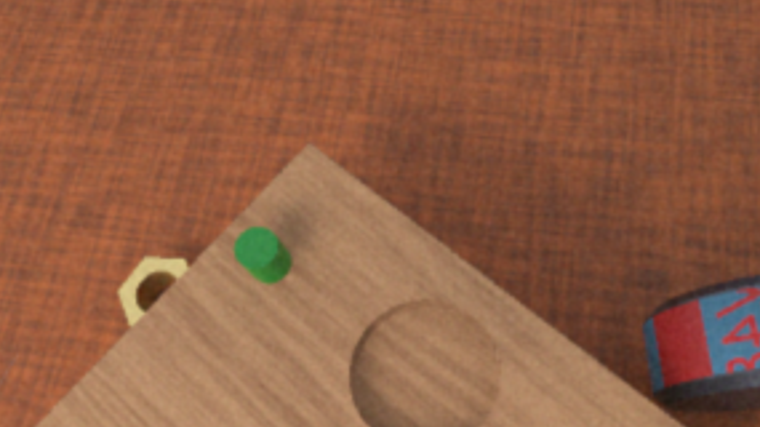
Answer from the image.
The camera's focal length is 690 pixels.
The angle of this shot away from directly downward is 25°.
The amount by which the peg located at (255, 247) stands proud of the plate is 17 millimeters.
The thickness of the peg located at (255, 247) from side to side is 15 millimeters.
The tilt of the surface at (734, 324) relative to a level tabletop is 33°.
